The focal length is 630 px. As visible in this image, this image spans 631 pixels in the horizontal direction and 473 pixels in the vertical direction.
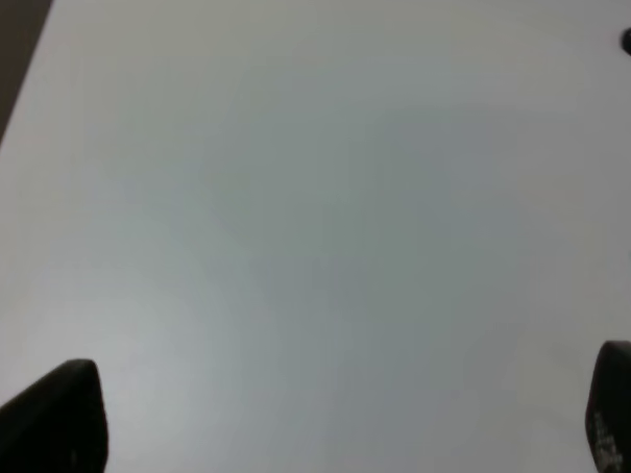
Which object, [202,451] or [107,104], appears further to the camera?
[107,104]

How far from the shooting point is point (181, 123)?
43.5 cm

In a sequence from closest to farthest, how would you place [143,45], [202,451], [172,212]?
[202,451], [172,212], [143,45]

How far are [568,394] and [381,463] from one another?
111 mm

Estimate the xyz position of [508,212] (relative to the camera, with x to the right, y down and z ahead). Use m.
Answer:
(0.123, -0.016, 0.406)

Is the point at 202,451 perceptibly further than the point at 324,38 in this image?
No

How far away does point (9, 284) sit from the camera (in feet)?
1.231

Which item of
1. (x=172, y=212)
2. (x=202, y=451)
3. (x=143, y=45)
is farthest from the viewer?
(x=143, y=45)

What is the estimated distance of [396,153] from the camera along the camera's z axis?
0.427 meters

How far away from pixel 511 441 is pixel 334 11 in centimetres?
33.1

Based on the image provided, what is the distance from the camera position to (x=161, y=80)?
45.2 cm

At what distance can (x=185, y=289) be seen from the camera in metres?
0.375

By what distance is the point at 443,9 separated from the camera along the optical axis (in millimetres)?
492

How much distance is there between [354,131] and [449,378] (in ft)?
0.584

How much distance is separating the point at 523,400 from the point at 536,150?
0.568ft

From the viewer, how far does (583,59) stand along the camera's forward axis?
0.472 m

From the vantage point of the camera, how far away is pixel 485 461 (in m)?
0.332

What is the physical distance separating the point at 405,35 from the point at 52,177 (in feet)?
0.887

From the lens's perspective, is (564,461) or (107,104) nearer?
(564,461)

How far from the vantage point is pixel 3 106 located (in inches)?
43.54

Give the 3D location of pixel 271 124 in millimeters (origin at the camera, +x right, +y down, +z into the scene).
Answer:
(-30, -77, 436)

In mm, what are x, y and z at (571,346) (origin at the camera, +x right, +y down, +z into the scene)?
(145, 63, 364)

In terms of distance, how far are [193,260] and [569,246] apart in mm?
232
